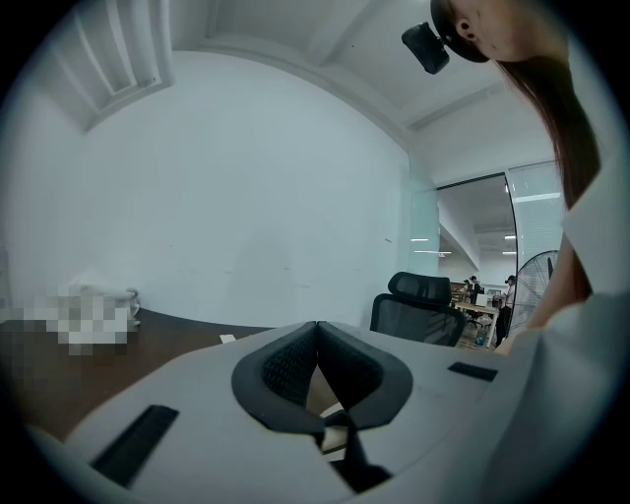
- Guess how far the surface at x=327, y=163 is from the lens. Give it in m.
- roughly 0.94 meters
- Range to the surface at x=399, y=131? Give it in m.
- roughly 1.86 meters
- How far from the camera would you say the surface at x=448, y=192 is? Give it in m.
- roughly 1.87 meters
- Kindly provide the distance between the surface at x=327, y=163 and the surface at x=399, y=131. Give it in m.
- roughly 2.08 meters
